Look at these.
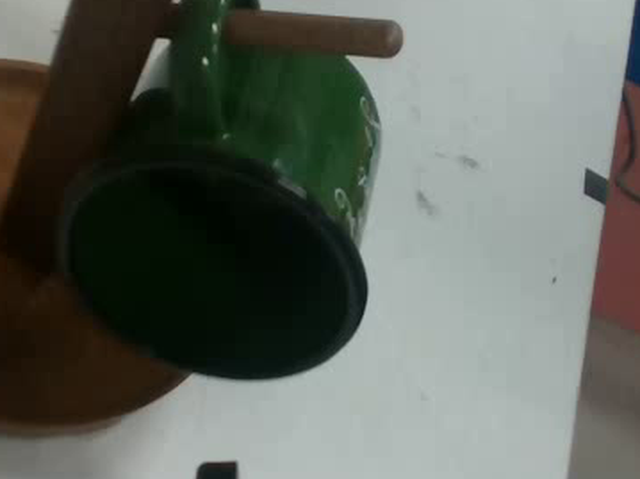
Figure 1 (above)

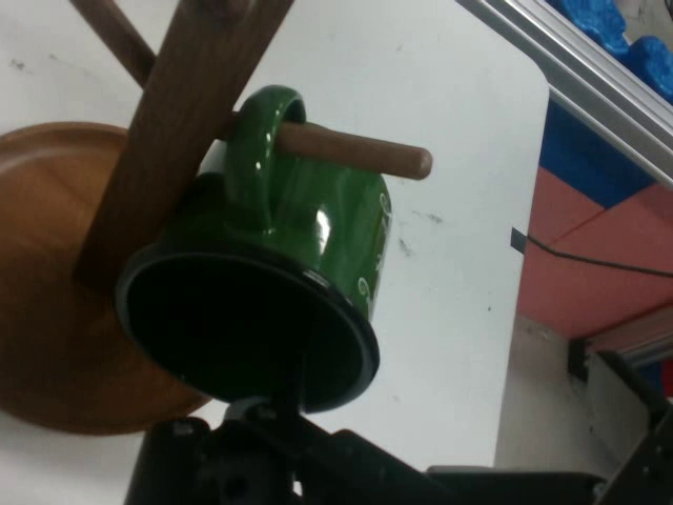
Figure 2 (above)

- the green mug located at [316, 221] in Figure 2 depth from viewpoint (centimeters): 19.7
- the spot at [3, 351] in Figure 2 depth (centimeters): 25.2
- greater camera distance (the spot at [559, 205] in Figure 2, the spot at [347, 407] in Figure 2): spot at [559, 205] in Figure 2
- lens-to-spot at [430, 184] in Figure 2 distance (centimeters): 43.6
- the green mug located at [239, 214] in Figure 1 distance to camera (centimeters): 33.1
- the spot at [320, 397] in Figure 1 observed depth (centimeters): 41.0
